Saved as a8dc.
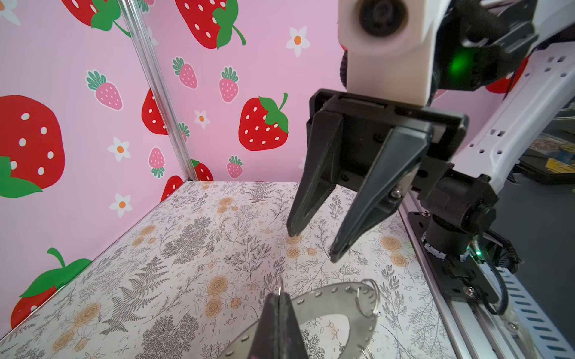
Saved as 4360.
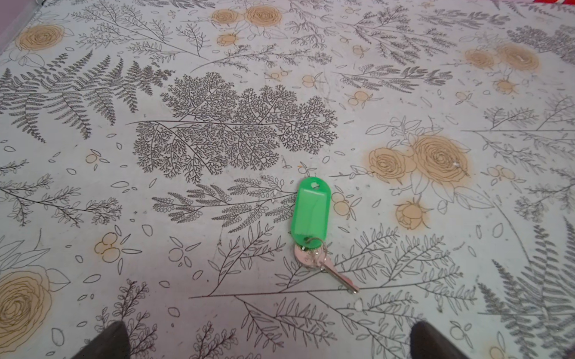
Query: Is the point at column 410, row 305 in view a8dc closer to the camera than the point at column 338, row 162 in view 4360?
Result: No
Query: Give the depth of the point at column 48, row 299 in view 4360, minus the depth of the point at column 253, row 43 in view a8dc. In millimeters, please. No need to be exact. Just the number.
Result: -426
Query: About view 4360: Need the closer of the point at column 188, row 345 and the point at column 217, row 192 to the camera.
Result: point at column 188, row 345
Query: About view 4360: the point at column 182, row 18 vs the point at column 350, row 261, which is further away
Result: point at column 182, row 18
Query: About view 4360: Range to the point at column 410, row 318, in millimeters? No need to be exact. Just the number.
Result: 161
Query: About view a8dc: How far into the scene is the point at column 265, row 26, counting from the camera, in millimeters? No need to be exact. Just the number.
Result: 550
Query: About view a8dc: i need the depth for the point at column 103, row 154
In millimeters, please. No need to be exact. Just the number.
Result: 519
